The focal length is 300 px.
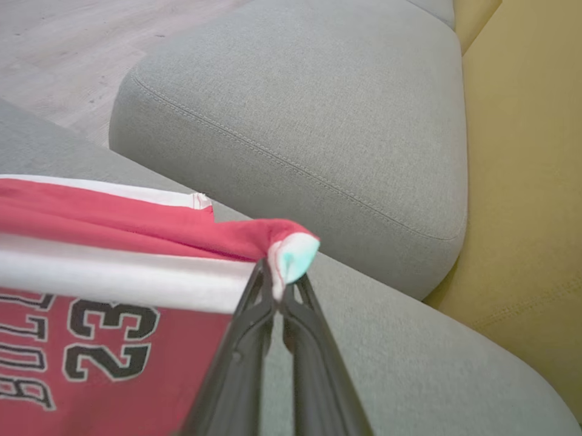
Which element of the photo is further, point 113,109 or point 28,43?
point 28,43

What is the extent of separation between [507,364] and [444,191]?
9.68 inches

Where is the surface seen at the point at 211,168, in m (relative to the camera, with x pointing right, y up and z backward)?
(-0.109, 0.068, -0.413)

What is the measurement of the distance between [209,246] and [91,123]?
85.2 cm

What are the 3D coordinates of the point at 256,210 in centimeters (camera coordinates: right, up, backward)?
(-4.8, 1.0, -41.9)

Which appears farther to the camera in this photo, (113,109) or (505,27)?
(505,27)

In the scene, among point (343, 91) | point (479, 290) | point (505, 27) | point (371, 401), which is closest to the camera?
point (371, 401)

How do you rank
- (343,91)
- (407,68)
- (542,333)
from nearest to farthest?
1. (542,333)
2. (343,91)
3. (407,68)

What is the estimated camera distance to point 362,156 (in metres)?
0.420

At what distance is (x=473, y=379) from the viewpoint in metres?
0.250

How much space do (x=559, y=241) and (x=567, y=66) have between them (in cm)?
33.2

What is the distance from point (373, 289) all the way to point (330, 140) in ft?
0.731

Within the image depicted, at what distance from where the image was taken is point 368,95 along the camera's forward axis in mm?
513

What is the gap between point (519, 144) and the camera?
488mm

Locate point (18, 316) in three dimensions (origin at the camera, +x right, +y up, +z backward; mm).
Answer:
(-95, -34, -94)

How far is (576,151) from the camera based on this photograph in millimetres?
375

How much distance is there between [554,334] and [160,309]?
43.4cm

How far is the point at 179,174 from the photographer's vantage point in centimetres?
42.4

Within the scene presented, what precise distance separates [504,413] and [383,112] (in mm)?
423

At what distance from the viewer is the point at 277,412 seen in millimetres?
170

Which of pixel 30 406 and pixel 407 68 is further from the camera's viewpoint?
pixel 407 68

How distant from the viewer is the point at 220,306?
104mm

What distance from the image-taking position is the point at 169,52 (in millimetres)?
441
